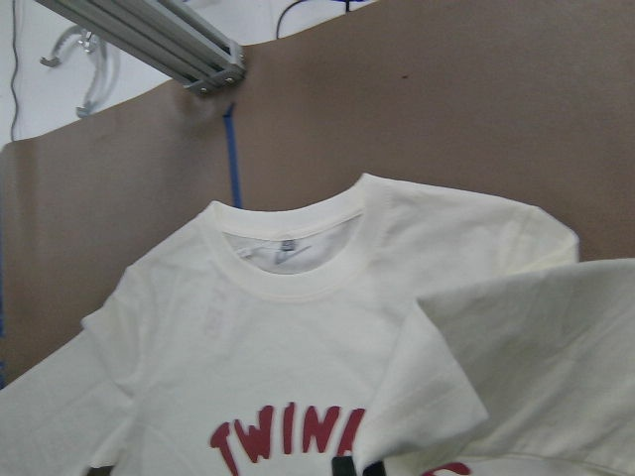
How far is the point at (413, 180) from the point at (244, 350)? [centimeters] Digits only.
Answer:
22.3
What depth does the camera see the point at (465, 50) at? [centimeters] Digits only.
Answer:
37.5
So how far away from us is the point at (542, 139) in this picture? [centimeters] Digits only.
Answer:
34.5
